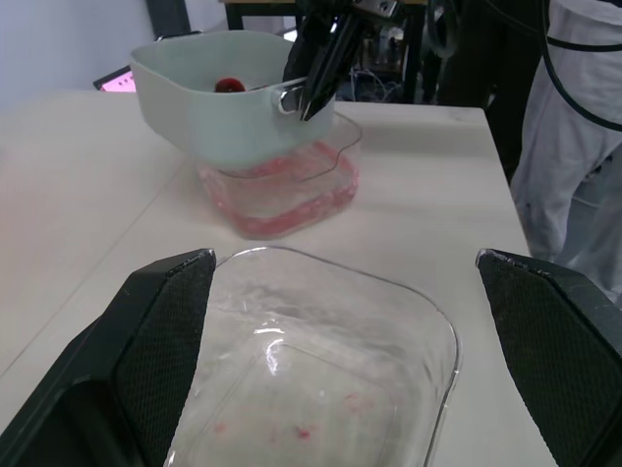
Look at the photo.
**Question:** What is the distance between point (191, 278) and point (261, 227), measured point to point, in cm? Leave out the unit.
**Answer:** 28.2

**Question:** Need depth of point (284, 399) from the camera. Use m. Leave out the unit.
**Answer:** 0.253

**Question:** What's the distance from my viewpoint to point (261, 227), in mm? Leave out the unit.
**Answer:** 365

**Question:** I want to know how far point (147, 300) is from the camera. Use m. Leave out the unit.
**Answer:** 0.066

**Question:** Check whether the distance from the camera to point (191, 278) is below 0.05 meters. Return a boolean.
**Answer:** False

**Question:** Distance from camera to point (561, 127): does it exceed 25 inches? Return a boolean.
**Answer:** True

